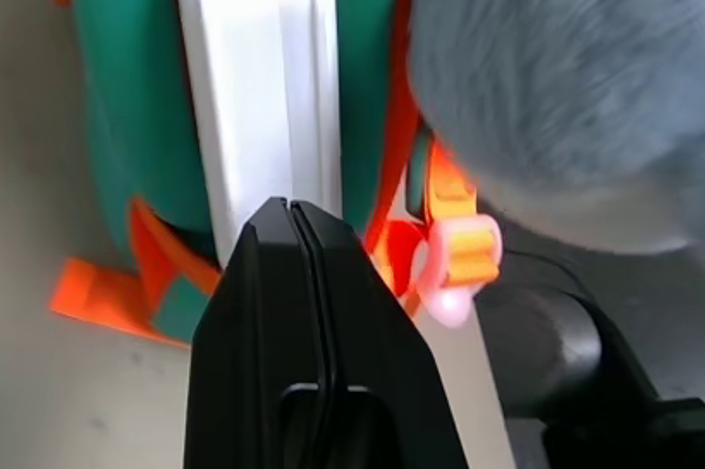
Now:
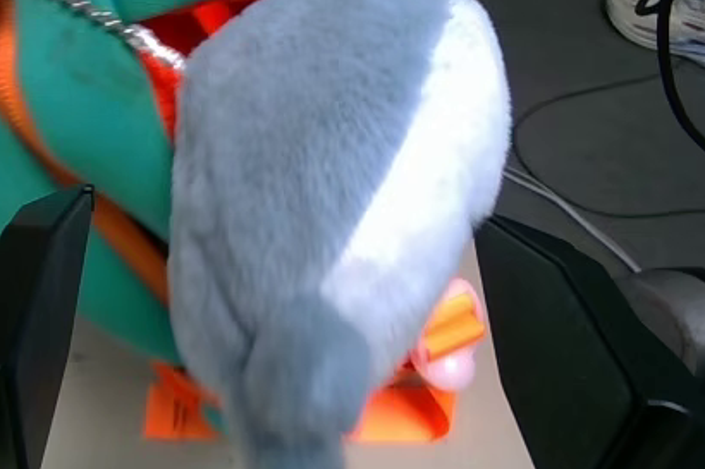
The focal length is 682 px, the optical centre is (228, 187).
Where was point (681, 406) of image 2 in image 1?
on the gripper
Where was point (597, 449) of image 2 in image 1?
on the gripper
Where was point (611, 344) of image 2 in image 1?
on the gripper
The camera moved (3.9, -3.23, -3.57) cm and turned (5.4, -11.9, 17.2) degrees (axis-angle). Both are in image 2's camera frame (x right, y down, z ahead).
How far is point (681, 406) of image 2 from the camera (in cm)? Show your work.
In image 1: it moves with the camera, so can't triangulate
Estimated depth ≈ 7.6 cm
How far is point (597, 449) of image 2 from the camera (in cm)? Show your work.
In image 1: it moves with the camera, so can't triangulate
Estimated depth ≈ 8.4 cm
